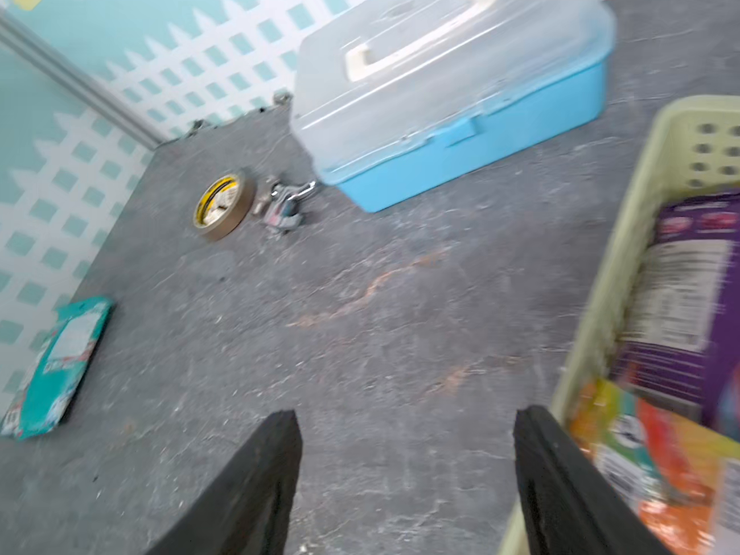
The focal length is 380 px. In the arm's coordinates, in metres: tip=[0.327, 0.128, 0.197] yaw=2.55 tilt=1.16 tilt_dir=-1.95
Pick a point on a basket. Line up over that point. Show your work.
Basket: at (720, 139)
Going straight down, the gripper lands at: (546, 493)
Error right in the image ≈ 0.142 m
Error up in the image ≈ 0.153 m
Image right, in the arm's axes = (cos(yaw), sin(yaw)) = (cos(2.55), sin(2.55)) = (-0.830, 0.558)
Image up, in the arm's axes = (-sin(yaw), cos(yaw)) = (-0.558, -0.830)
Move = error right * image right + error up * image up = 0.142 * (-0.830, 0.558) + 0.153 * (-0.558, -0.830) = (-0.203, -0.048) m
Goal = tip + move = (0.327, 0.128) + (-0.203, -0.048) = (0.124, 0.080) m
Length of the move = sqrt((-0.203)^2 + (-0.048)^2) = 0.209 m
Lined up already (within 0.02 m)? 0.209 >= 0.02, so no
